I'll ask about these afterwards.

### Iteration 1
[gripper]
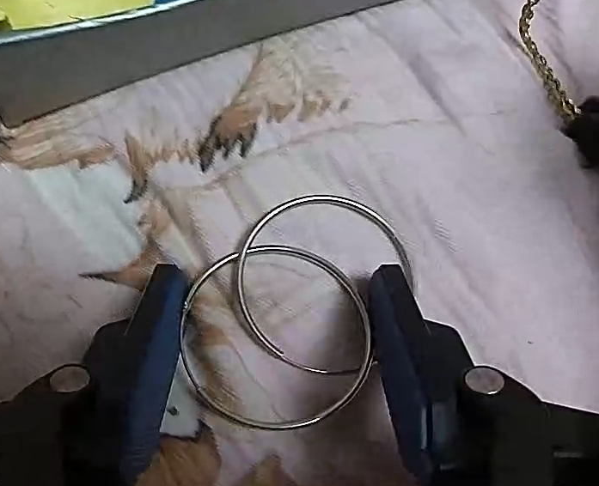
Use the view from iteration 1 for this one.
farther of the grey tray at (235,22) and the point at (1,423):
the grey tray at (235,22)
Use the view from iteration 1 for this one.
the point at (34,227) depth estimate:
12.0 centimetres

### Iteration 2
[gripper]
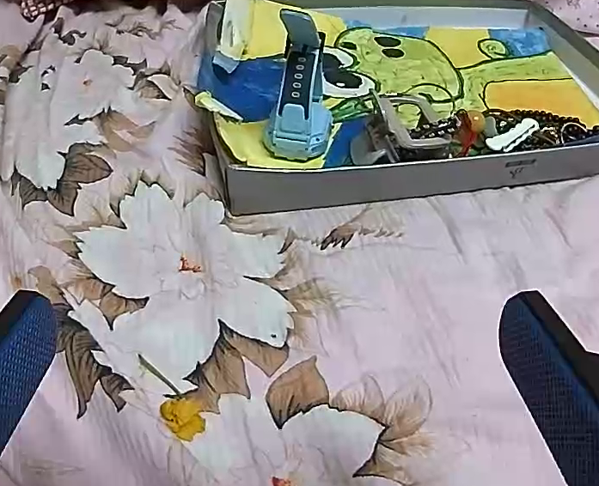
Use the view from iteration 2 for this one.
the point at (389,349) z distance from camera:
24.2 centimetres
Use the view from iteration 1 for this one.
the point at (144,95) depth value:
14.0 centimetres
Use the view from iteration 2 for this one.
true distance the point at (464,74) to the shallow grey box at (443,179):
17.2 centimetres
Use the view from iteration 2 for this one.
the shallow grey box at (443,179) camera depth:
31.1 centimetres
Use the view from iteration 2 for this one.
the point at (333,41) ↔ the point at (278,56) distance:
5.9 centimetres
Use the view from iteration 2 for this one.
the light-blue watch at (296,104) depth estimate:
31.9 centimetres
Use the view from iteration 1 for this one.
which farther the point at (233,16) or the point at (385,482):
the point at (233,16)
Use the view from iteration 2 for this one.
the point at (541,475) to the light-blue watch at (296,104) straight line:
24.9 centimetres
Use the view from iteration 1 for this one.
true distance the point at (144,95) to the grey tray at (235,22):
3.3 centimetres
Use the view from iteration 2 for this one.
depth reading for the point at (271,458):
19.9 centimetres
